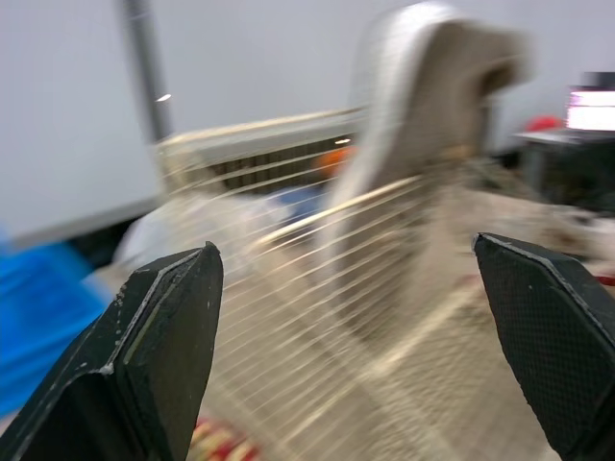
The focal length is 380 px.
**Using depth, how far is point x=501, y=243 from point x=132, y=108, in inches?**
28.0 in.

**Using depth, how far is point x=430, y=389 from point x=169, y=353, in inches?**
12.0 in.

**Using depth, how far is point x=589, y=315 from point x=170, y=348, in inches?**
2.8 in.

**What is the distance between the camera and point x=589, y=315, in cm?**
6.0 cm.

